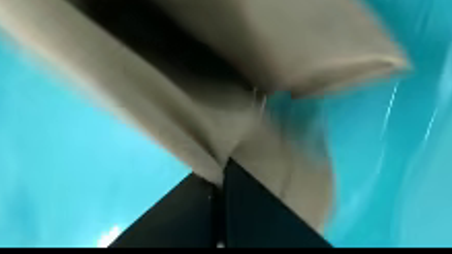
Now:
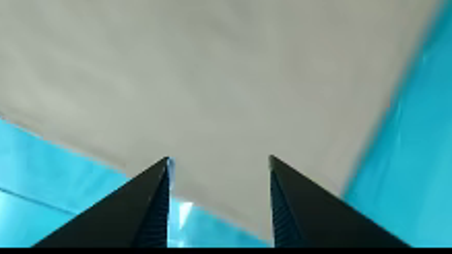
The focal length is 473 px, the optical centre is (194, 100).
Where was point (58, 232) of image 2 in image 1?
on the gripper
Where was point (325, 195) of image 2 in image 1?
on the gripper
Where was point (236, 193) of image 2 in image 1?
out of view
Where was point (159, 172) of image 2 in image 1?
on the gripper
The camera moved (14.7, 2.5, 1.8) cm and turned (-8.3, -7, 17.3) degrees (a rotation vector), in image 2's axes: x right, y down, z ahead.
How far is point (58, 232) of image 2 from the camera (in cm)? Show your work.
Match in image 1: it moves with the camera, so can't triangulate
Depth by eye ≈ 10.9 cm
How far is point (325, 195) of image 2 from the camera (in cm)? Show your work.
Match in image 1: it moves with the camera, so can't triangulate
Depth by eye ≈ 13.5 cm
